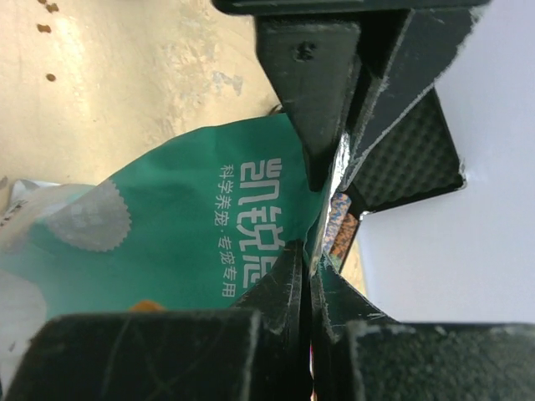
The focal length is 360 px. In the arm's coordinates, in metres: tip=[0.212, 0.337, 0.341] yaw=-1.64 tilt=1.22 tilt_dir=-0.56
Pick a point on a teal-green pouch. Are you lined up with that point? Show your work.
Teal-green pouch: at (168, 236)
Where the gripper would land if it went straight down: (40, 266)
Gap right in the image ≈ -0.023 m, after correcting for the viewing angle (in raw pixels, the point is right of the landing spot)
Gap up in the image ≈ 0.015 m
Image right, in the arm's axes = (cos(yaw), sin(yaw)) = (cos(-1.64), sin(-1.64)) = (-0.069, -0.998)
Image up, in the arm's axes = (-sin(yaw), cos(yaw)) = (0.998, -0.069)
Move = gap right × image right + gap up × image up = -0.023 × (-0.069, -0.998) + 0.015 × (0.998, -0.069) = (0.017, 0.022) m
New position = tip + move = (0.212, 0.337) + (0.017, 0.022) = (0.229, 0.359) m
Distance to move = √(0.017² + 0.022²) = 0.028 m
Lined up (within 0.02 m)? 0.028 ≥ 0.02, so no
